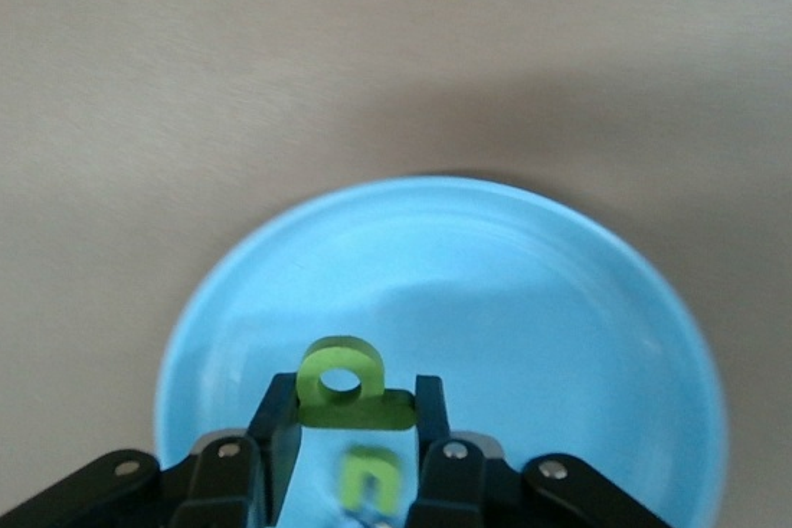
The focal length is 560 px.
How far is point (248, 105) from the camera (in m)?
0.207
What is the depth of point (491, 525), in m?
0.106
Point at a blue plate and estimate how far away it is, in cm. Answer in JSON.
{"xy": [480, 285], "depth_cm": 20.9}
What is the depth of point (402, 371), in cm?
21.6
